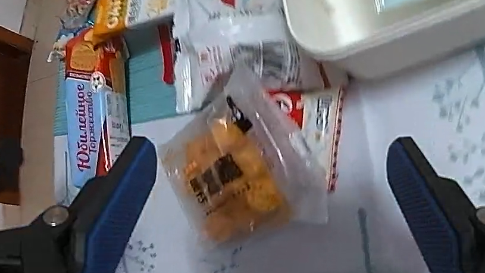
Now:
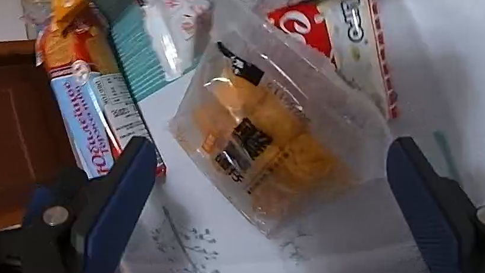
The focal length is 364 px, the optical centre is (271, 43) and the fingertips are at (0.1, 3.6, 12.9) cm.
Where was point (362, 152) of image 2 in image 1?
[304, 202]
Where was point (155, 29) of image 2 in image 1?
[180, 72]
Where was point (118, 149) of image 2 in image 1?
[107, 153]
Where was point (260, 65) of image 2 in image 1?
[252, 120]
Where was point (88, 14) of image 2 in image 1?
[117, 40]
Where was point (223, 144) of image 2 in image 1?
[202, 170]
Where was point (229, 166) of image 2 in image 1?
[199, 189]
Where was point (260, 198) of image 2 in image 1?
[213, 220]
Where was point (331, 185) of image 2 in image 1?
[274, 220]
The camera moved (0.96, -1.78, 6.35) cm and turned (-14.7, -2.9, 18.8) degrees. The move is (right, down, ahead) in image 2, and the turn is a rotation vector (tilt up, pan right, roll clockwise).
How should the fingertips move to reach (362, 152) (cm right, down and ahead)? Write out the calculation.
Same point in image 1: (304, 202)
Lens distortion: too large to triangulate
Depth by eye ≈ 14.4 cm
Right of the camera ≈ 3.8 cm
Down from the camera ≈ 4.6 cm
From the fingertips = (right, down, depth) - fingertips = (3.8, 4.6, 14.4) - (0.1, 3.6, 12.9) = (3.7, 1.0, 1.5) cm
Would the fingertips close on that exact spot? maybe
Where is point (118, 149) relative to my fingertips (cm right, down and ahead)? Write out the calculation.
Same point in image 1: (107, 153)
Lens distortion: too large to triangulate
Depth by eye ≈ 23.7 cm
Right of the camera ≈ -11.0 cm
Down from the camera ≈ 7.6 cm
From the fingertips = (right, down, depth) - fingertips = (-11.0, 7.6, 23.7) - (0.1, 3.6, 12.9) = (-11.1, 4.0, 10.8) cm
Would the fingertips close on that exact spot? no
